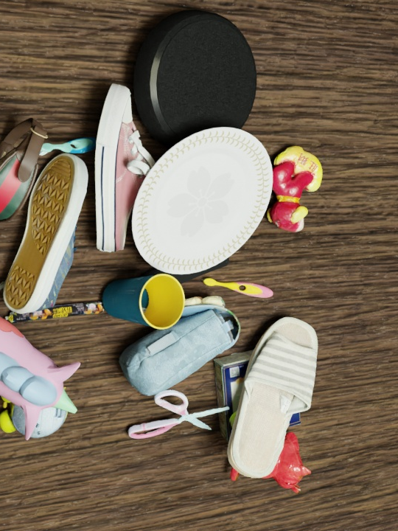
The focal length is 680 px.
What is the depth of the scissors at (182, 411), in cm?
108.8
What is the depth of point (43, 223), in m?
0.925
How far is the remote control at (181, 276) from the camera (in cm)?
107.7
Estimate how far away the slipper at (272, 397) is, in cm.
109.1
